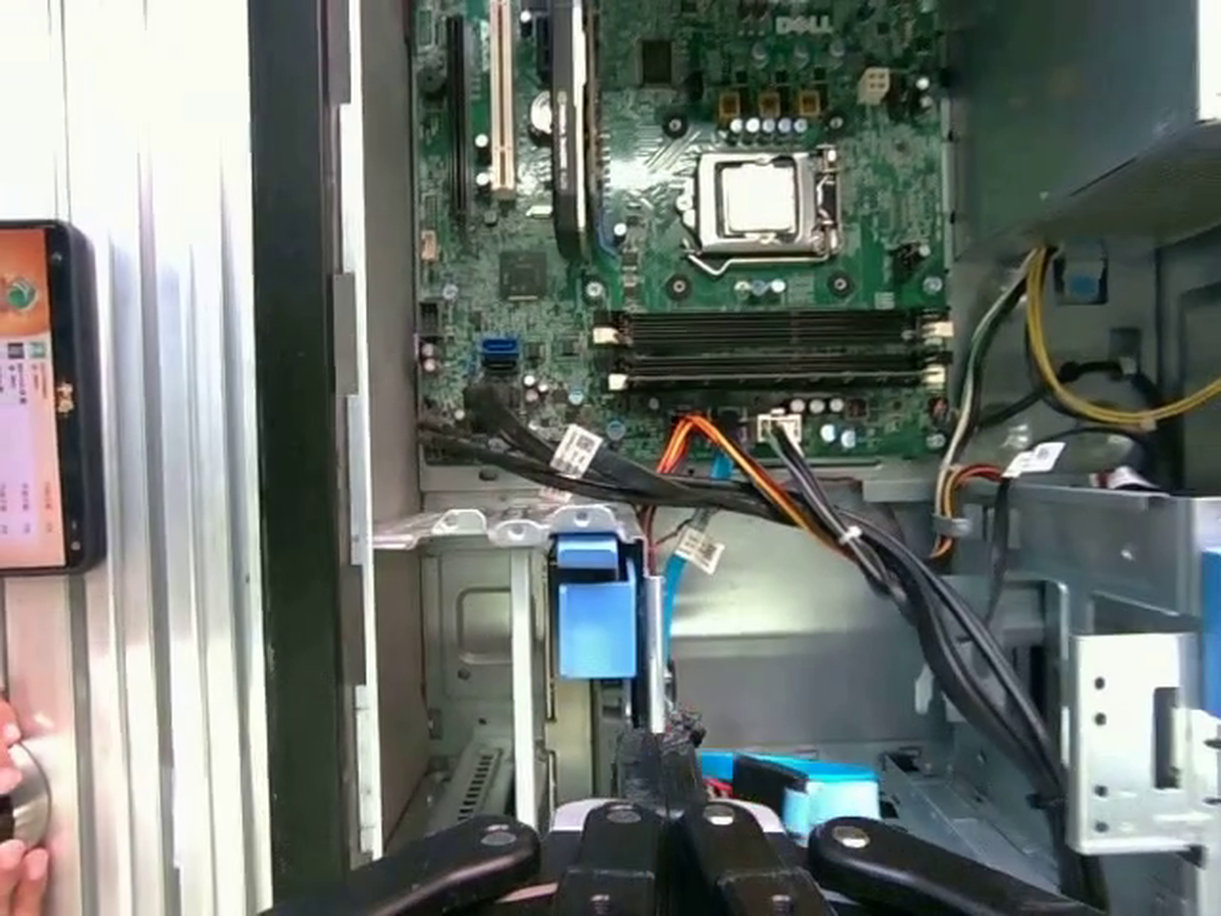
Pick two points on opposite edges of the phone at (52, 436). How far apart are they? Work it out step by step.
Real span ≈ 16.5 cm
Endpoints: (52, 222), (52, 573)
Apparent span = 573 - 222 = 351 px
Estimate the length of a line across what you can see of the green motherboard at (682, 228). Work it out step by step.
Real span ≈ 24.3 cm
Endpoints: (418, 232), (943, 226)
Apparent span = √((943 - 418)² + (232 - 226)²) = 525 px
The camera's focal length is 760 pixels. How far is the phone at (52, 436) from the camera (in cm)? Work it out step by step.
Depth = focal length × real span / apparent span = 760 × 16.5 / 351 = 35.7 cm
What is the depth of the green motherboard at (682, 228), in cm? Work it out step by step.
Depth = focal length × real span / apparent span = 760 × 24.3 / 525 = 35.2 cm
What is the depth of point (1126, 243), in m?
0.34
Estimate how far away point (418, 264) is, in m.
0.35
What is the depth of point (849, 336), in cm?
34.5
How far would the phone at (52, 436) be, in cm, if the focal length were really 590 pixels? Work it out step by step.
Depth = focal length × real span / apparent span = 590 × 16.5 / 351 = 27.7 cm
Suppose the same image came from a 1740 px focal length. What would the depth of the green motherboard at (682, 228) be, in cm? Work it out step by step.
Depth = focal length × real span / apparent span = 1740 × 24.3 / 525 = 80.5 cm
